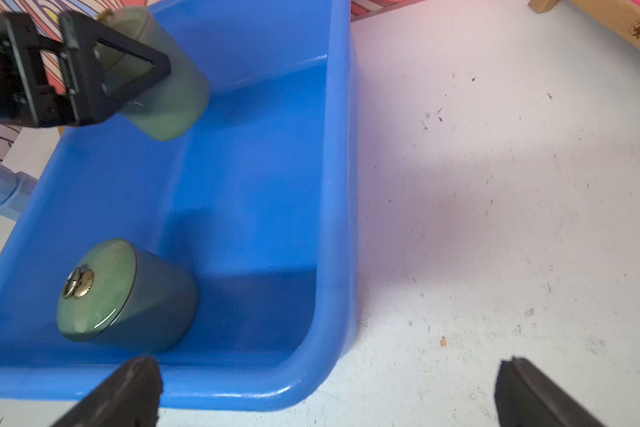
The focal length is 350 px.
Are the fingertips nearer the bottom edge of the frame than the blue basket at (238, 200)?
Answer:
Yes.
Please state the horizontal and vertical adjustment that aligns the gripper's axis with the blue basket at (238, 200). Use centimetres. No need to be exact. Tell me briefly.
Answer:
Shift 11 cm to the left and 11 cm down.
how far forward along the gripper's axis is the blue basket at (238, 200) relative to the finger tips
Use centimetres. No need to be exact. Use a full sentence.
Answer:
The along-axis distance from the fingertips to the blue basket at (238, 200) works out to 29 cm.
